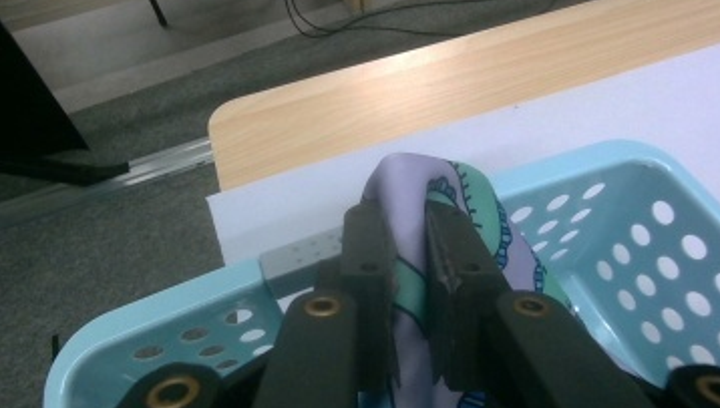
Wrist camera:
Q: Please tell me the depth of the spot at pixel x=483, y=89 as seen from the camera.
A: 12.6 in
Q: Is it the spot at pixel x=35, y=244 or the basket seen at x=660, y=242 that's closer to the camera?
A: the basket seen at x=660, y=242
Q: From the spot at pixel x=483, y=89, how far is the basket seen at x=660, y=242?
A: 7.5 in
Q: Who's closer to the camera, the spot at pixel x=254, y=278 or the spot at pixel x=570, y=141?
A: the spot at pixel x=254, y=278
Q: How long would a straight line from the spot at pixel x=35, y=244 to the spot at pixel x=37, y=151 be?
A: 8.3 in
